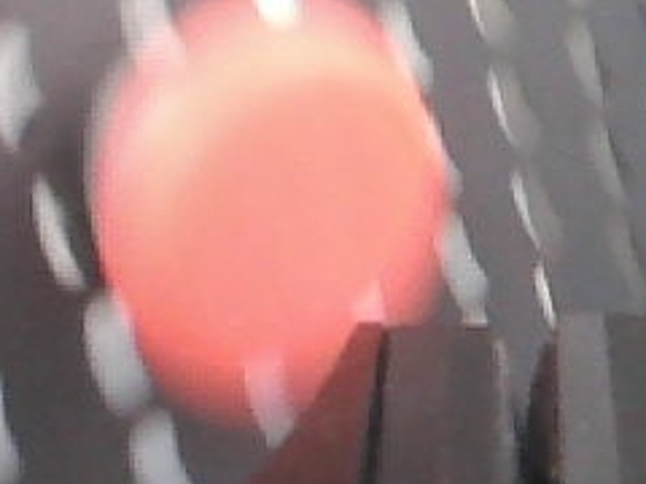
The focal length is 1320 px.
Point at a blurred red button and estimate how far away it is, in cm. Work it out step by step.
Position in the image: (262, 194)
Endpoints: (122, 310), (411, 73)
Apparent size = √((411 − 122)² + (310 − 73)²) = 374 px
True size ≈ 4.1 cm
Distance = focal length × true size ÷ apparent size = 1320 × 4.1 ÷ 374 = 14.5 cm
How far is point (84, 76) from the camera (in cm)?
14.8
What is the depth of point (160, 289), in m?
0.133
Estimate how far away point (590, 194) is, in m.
0.202
